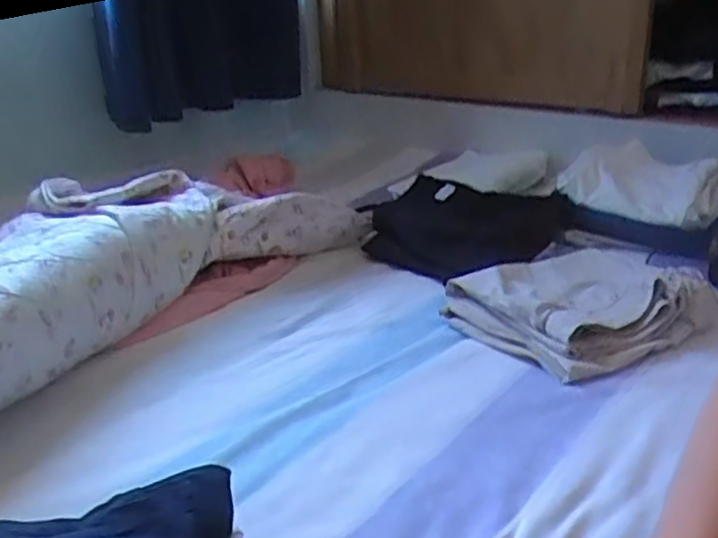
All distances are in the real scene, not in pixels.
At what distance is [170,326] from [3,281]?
0.216 meters

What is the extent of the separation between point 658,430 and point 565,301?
23.8 cm

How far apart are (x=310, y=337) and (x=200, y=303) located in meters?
0.161

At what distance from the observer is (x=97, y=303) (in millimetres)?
825

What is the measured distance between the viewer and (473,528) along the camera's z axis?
0.573 metres

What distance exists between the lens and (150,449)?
2.271 ft

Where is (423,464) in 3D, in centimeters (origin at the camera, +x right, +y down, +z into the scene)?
(6.1, 18.5, 65.4)

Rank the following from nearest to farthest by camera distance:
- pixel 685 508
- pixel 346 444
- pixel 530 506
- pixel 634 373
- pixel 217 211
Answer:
pixel 685 508
pixel 530 506
pixel 346 444
pixel 634 373
pixel 217 211

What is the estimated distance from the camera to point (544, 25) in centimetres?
120.0

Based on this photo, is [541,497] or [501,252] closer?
[541,497]

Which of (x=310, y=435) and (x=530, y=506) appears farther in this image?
(x=310, y=435)

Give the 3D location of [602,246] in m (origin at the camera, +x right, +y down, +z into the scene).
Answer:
(0.365, -0.034, 1.027)

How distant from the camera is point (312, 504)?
2.013ft

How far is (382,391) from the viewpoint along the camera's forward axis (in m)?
0.768

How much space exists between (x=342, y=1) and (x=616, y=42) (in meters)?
0.537

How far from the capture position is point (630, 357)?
0.793 metres

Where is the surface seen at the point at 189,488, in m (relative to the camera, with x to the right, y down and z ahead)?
(-0.116, 0.150, 0.476)

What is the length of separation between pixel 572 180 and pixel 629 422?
1.719 feet

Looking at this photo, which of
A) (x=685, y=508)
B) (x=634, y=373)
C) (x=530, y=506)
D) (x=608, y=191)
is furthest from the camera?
(x=608, y=191)

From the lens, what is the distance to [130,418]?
734mm

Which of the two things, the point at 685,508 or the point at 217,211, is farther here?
the point at 217,211

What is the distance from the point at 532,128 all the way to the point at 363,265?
50.8cm

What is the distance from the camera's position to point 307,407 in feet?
2.469
